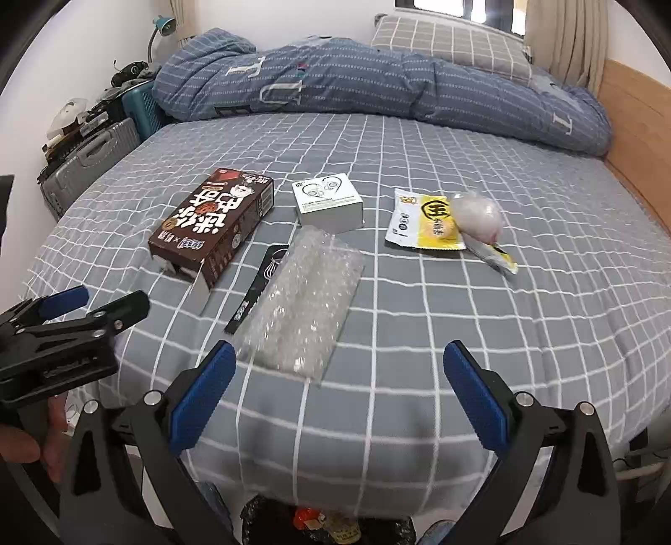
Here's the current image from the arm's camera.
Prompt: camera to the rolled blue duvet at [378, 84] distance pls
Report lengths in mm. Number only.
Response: 589

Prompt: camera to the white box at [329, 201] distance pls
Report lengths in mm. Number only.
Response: 280

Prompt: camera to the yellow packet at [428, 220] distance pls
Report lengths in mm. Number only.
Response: 306

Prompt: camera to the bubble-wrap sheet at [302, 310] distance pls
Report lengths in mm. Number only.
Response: 195

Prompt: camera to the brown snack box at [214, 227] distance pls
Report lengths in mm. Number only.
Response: 245

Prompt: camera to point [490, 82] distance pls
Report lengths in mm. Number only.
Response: 532

